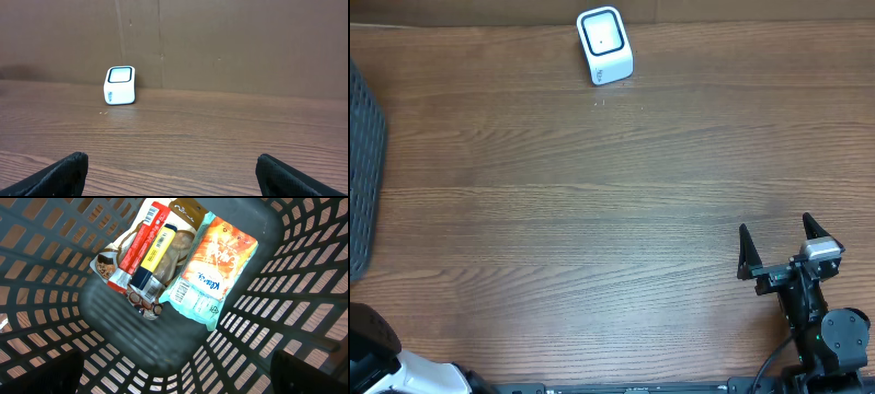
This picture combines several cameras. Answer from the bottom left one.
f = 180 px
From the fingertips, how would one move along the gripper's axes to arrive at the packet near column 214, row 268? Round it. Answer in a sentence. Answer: 4cm to the right, 2cm up and 11cm forward to get there.
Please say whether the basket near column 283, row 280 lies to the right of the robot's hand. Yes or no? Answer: yes
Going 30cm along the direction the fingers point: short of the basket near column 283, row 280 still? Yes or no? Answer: no
